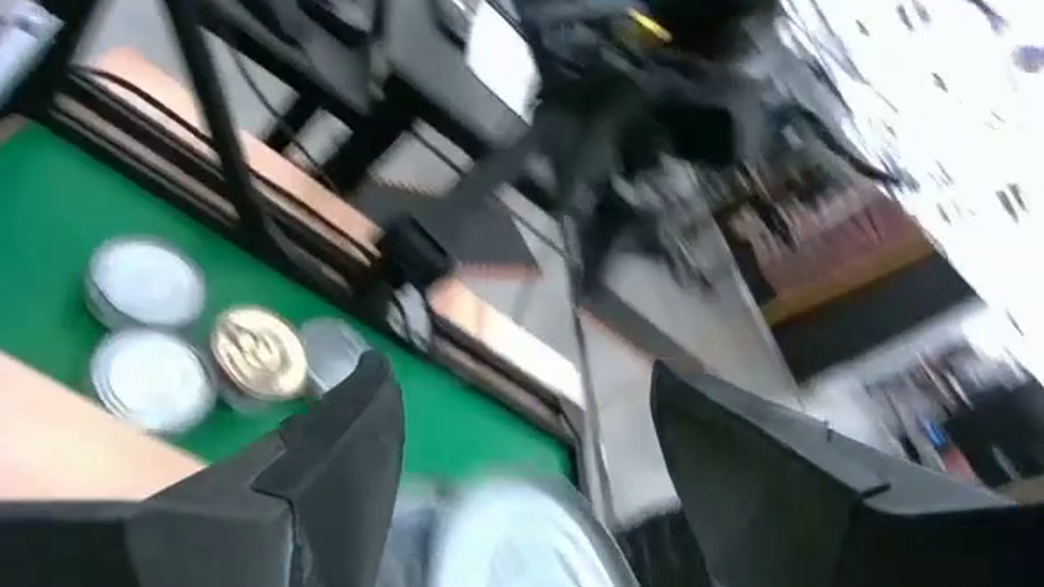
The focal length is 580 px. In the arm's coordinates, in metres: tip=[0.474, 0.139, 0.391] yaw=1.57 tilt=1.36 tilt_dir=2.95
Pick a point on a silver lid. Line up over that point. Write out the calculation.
Silver lid: at (152, 385)
Where the gripper would land: below the picture
Error right in the picture ≈ -0.035 m
Error up in the picture ≈ 0.213 m
Picture right, in the arm's axes = (cos(yaw), sin(yaw)) = (cos(1.57), sin(1.57)) = (0.001, 1.000)
Picture up, in the arm's axes = (-sin(yaw), cos(yaw)) = (-1.000, 0.001)
Move = error right * picture right + error up * picture up = -0.035 * (0.001, 1.000) + 0.213 * (-1.000, 0.001) = (-0.213, -0.035) m
New position = tip + move = (0.474, 0.139) + (-0.213, -0.035) = (0.261, 0.104) m
Distance to move = sqrt((-0.213)^2 + (-0.035)^2) = 0.216 m
Already lined up (within 0.02 m)? 0.216 >= 0.02, so no
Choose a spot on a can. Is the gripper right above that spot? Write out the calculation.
Can: at (144, 287)
Where the gripper would land: below the picture
Error right in the picture ≈ -0.078 m
Error up in the picture ≈ 0.287 m
Picture right, in the arm's axes = (cos(yaw), sin(yaw)) = (cos(1.57), sin(1.57)) = (0.001, 1.000)
Picture up, in the arm's axes = (-sin(yaw), cos(yaw)) = (-1.000, 0.001)
Move = error right * picture right + error up * picture up = -0.078 * (0.001, 1.000) + 0.287 * (-1.000, 0.001) = (-0.287, -0.078) m
New position = tip + move = (0.474, 0.139) + (-0.287, -0.078) = (0.187, 0.061) m
Distance to move = sqrt((-0.287)^2 + (-0.078)^2) = 0.297 m
Lined up (within 0.02 m)? 0.297 >= 0.02, so no
